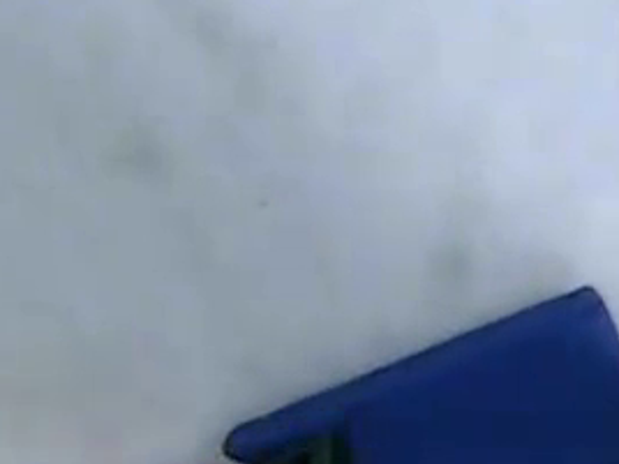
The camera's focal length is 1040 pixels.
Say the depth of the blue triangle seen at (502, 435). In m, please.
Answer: Depth: 0.121 m.
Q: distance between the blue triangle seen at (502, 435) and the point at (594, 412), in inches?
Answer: Approximately 0.4 in.
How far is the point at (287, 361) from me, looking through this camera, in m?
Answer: Close to 0.129 m.
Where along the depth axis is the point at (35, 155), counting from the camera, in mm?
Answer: Roughly 125 mm.
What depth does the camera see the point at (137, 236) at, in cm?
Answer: 12.6 cm.
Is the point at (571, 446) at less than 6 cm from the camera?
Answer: nope
